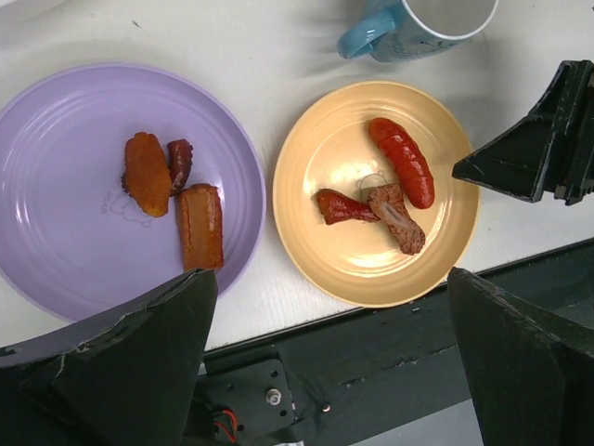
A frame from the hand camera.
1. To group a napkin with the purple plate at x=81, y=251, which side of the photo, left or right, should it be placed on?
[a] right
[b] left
b
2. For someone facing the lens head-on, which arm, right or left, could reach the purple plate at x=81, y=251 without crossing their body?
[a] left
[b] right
b
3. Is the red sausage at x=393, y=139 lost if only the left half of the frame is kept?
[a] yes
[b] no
a
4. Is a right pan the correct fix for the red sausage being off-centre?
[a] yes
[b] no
a
